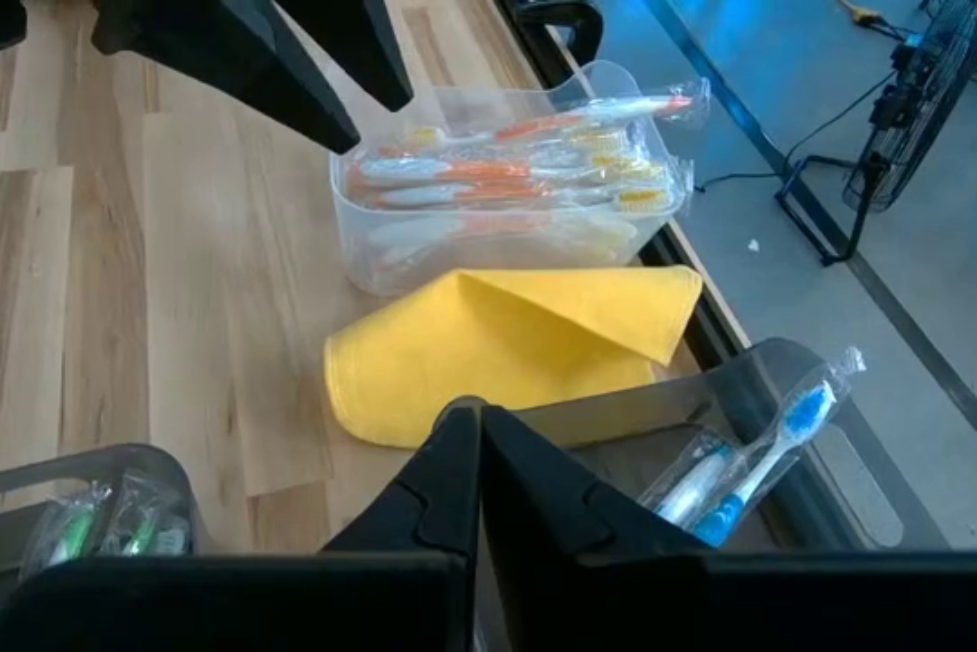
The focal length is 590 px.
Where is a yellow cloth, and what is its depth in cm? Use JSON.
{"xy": [520, 337], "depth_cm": 34.4}
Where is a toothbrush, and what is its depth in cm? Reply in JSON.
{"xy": [802, 422], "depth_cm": 25.8}
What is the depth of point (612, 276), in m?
0.342
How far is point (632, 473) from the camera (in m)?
0.318
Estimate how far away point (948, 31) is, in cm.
147.6
